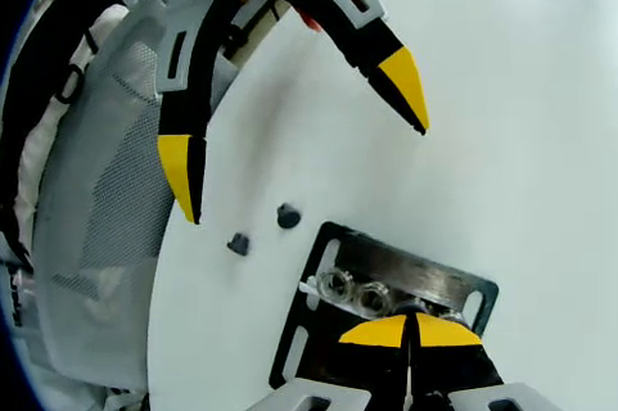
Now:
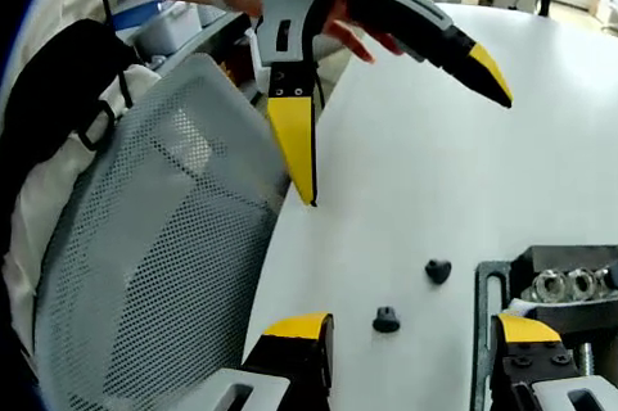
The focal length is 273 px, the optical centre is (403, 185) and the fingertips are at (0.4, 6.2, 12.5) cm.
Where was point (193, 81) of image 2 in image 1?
[144, 20]
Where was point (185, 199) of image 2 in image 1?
[139, 118]
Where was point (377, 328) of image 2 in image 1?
[230, 248]
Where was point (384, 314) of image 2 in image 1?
[237, 240]
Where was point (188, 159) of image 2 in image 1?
[143, 84]
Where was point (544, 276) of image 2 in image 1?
[337, 275]
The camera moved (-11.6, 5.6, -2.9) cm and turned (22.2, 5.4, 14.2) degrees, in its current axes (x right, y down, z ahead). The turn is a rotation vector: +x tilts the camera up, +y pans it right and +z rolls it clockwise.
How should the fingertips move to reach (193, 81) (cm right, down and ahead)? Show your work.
In image 1: (144, 20)
Lens distortion: too large to triangulate
Depth: about 17.7 cm
Right of the camera: about -18.7 cm
Down from the camera: about -9.4 cm
Offset = (right, down, depth) - fingertips = (-18.7, -9.4, 17.7) - (0.4, 6.2, 12.5) = (-19.1, -15.6, 5.2) cm
Between the fingers? no
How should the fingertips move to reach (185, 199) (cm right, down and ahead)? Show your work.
In image 1: (139, 118)
Lens distortion: too large to triangulate
Depth: about 18.7 cm
Right of the camera: about -19.4 cm
Down from the camera: about 1.2 cm
Offset = (right, down, depth) - fingertips = (-19.4, 1.2, 18.7) - (0.4, 6.2, 12.5) = (-19.8, -5.0, 6.2) cm
Between the fingers? no
